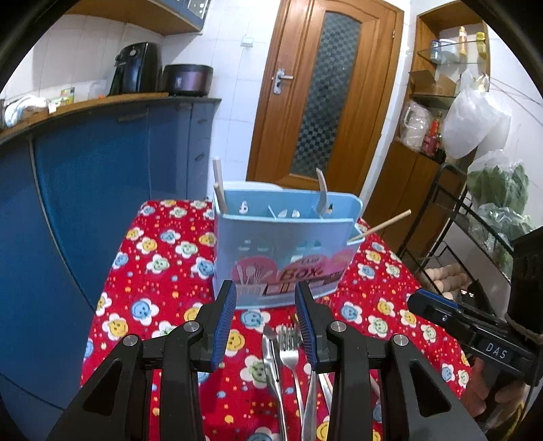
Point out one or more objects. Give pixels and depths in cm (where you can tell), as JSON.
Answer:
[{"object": "wooden door", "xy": [326, 92], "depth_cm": 111.8}, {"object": "cooker", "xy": [187, 80], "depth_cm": 87.6}, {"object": "black wire rack", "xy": [475, 237]}, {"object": "air fryer", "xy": [136, 68]}, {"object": "light blue utensil box", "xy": [282, 244], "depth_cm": 21.0}, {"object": "red flowered tablecloth", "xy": [160, 258], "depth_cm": 30.7}]

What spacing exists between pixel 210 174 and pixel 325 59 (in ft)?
3.918

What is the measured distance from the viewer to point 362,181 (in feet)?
4.717

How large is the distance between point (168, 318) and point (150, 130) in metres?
0.701

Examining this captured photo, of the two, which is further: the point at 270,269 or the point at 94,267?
the point at 94,267

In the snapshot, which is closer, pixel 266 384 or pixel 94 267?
pixel 266 384

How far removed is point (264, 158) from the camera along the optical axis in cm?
140.9

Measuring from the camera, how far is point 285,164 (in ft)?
4.686

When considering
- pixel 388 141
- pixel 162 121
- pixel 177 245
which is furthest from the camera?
pixel 388 141

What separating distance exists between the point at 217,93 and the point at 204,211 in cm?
118.4

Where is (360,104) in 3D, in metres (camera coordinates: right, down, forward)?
(0.637, -0.873, 1.130)

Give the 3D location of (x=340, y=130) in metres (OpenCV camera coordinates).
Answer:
(0.502, -0.700, 1.255)

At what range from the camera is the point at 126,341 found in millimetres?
61

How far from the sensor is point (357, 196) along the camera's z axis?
4.943 feet

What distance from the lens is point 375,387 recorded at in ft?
0.592

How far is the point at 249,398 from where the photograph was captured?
16.9cm

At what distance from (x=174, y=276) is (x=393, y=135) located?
1581mm

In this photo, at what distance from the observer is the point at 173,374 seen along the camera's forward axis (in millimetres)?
51
